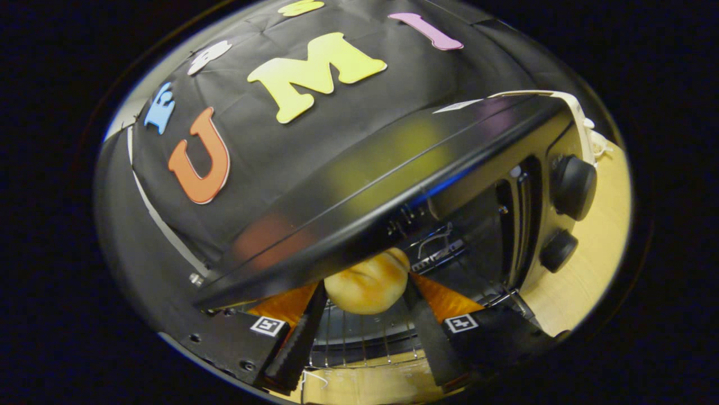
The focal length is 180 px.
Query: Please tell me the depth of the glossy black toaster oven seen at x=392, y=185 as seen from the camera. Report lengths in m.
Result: 0.056 m from the camera.
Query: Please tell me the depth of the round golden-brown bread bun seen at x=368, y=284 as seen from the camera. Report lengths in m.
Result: 0.113 m from the camera.
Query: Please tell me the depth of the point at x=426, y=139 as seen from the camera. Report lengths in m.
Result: 0.077 m from the camera.
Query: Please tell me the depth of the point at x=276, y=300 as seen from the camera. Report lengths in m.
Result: 0.093 m from the camera.
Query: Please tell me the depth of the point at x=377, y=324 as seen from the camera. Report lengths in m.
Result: 0.199 m from the camera.
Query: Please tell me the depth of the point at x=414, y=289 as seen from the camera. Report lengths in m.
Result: 0.111 m from the camera.
